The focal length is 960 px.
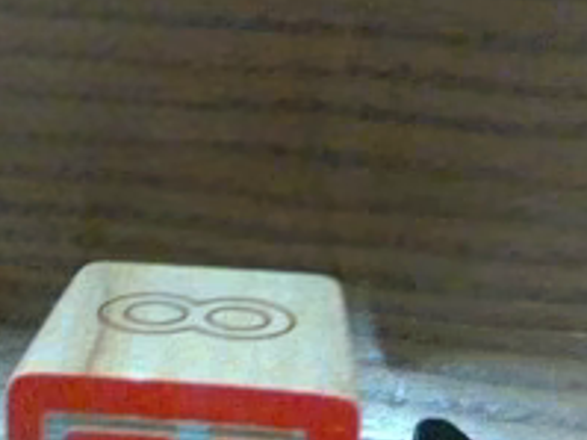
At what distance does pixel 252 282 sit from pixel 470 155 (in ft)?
0.089

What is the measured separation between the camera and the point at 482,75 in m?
0.104

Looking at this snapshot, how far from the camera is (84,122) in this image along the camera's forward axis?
0.104m

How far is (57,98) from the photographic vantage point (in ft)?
0.340

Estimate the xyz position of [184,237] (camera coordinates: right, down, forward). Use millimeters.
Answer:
(-13, 2, 108)

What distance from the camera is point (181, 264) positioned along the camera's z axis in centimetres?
10.9

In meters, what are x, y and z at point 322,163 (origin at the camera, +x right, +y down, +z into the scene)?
(0.003, -0.006, 0.106)

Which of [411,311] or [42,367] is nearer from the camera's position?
[42,367]

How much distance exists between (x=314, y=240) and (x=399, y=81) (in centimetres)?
2.0

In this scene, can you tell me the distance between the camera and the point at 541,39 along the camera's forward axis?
0.337 ft

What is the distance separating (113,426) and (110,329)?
0.011 metres

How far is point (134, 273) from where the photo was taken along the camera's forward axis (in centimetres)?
10.3

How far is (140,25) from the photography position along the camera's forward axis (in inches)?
4.00

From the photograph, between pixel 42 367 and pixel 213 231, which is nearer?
pixel 42 367

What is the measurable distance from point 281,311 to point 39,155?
0.108 ft

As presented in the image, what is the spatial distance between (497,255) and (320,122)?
24 mm

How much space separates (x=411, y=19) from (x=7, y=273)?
0.053m

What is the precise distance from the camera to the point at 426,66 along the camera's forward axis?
0.103m

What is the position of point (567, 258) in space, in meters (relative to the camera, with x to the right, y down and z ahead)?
(0.029, 0.004, 0.109)

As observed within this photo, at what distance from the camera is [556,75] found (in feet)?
0.341

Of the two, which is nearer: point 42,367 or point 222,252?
point 42,367
